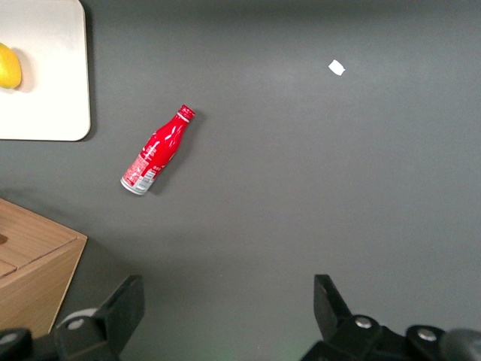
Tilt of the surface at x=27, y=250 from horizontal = 89°
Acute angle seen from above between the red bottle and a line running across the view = 53°
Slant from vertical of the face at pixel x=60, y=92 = 89°
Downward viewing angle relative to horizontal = 83°
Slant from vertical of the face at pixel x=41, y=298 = 3°
